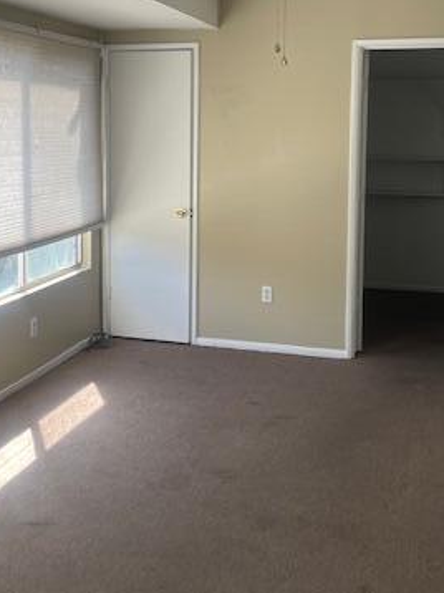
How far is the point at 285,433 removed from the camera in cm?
401

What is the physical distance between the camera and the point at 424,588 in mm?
2761

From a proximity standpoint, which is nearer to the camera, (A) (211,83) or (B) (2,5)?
(B) (2,5)

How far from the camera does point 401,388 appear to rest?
15.2ft

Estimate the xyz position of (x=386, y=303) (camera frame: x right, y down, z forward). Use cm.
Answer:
(142, 6, 668)

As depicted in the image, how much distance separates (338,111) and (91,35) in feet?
5.70

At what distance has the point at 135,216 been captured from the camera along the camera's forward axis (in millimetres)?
5421

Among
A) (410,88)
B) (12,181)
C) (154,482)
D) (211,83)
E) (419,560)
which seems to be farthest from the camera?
(410,88)

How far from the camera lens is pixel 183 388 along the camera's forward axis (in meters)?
4.63

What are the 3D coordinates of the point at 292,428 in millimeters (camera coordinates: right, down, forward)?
(362, 668, 4068)

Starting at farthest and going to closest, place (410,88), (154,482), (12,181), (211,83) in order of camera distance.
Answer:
(410,88) > (211,83) > (12,181) > (154,482)

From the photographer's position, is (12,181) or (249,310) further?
(249,310)

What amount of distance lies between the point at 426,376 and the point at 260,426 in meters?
1.31

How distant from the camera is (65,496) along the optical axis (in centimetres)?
335

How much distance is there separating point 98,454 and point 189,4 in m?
2.53

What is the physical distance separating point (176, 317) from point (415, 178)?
285 centimetres

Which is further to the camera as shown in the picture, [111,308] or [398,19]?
[111,308]

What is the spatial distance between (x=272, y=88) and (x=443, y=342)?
2.18m

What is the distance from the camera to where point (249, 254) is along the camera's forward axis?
206 inches

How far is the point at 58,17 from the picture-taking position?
4521mm

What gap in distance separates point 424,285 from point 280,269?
7.98 feet

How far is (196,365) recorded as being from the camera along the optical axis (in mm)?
5041

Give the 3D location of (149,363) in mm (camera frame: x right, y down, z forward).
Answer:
(-467, 427, 5074)
